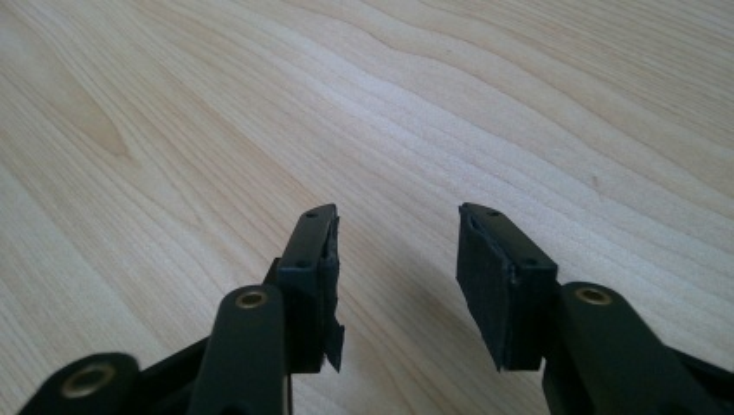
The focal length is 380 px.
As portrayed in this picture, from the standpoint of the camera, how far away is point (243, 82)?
6.38 inches

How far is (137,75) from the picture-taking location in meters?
0.170

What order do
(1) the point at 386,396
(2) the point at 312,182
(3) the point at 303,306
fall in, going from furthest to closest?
(2) the point at 312,182 > (1) the point at 386,396 > (3) the point at 303,306

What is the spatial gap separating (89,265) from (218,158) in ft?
0.208

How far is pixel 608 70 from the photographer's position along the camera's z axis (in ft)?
0.475

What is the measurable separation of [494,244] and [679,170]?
0.099m

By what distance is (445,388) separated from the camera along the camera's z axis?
0.380 feet

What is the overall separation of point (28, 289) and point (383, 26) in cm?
17.7

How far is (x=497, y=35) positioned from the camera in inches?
6.12

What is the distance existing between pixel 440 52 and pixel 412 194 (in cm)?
6.4

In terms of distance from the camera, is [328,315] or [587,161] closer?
[328,315]

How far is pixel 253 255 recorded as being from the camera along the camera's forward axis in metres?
0.136

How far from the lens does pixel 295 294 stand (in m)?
0.072

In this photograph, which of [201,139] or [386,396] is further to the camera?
[201,139]

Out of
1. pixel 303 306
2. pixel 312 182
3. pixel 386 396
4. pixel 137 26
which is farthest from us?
pixel 137 26

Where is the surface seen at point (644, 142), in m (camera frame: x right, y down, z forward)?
(0.101, -0.024, 0.134)

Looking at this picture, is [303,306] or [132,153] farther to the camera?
[132,153]

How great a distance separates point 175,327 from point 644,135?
18.1cm

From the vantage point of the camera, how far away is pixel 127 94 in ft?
0.549

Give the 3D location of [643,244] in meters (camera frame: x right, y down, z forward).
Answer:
(0.092, 0.012, 0.123)

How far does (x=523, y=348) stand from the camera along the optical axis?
0.073 m

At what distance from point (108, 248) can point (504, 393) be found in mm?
151

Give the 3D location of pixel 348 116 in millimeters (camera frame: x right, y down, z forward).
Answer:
(-7, -37, 151)
